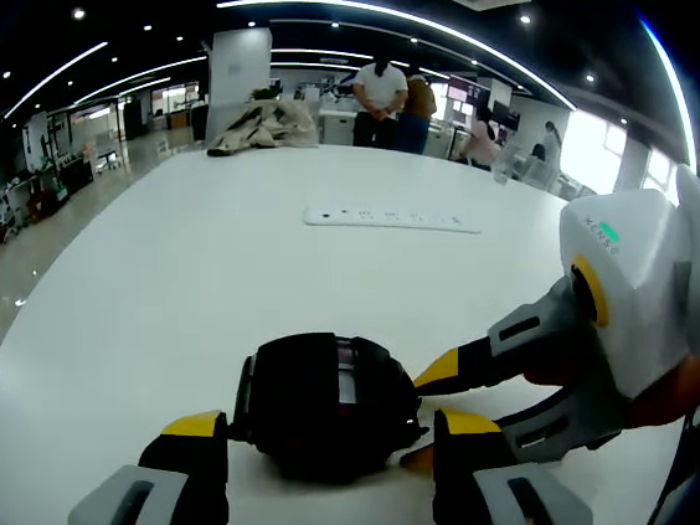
Q: Looking at this photo, what's the depth of pixel 299,71?
A: around 480 centimetres
Q: Where along the depth axis is the white table at 135,281, counting from the camera?
A: around 23 centimetres
Q: The tape measure at 328,392 is how far from the camera?
A: around 9 centimetres
Q: dist pixel 147,365 to the white table at 135,281?
A: around 13 centimetres
Q: Give me the depth of pixel 147,365.
A: around 15 centimetres
Q: What's the distance from my viewpoint to pixel 210,82?
A: around 379 centimetres
Q: Find the distance between pixel 324,86 and the camera.
A: around 485 centimetres
